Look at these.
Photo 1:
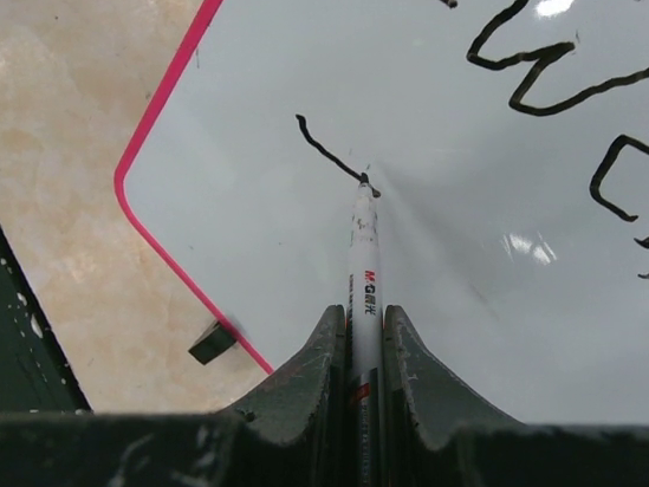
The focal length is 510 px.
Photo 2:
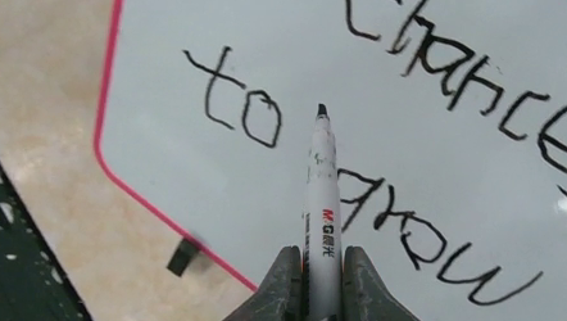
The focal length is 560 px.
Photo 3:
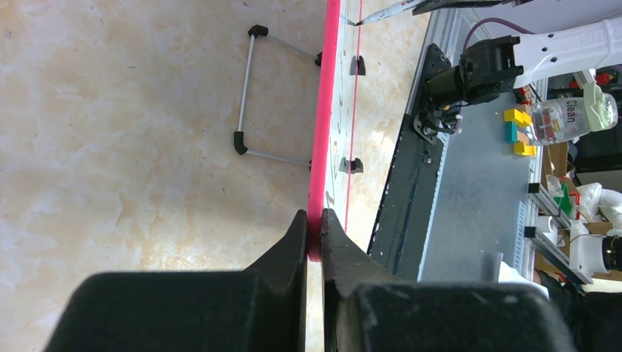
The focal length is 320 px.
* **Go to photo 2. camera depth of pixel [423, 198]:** 0.283m
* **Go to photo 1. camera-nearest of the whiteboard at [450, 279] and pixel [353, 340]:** Pixel [353, 340]
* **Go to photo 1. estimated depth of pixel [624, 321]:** 0.165m
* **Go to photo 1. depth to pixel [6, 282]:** 0.319m
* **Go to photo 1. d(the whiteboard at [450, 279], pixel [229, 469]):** 0.173m
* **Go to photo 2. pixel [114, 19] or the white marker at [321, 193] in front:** The white marker at [321, 193]
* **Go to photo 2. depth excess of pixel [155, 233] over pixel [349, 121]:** 0.153m
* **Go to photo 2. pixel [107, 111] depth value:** 0.390m
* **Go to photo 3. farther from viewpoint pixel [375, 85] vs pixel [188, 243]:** Pixel [375, 85]
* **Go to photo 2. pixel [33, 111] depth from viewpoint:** 0.472m
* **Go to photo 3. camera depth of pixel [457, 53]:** 0.682m
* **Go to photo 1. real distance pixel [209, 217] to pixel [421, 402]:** 0.196m
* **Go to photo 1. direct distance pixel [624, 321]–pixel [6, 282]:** 0.327m
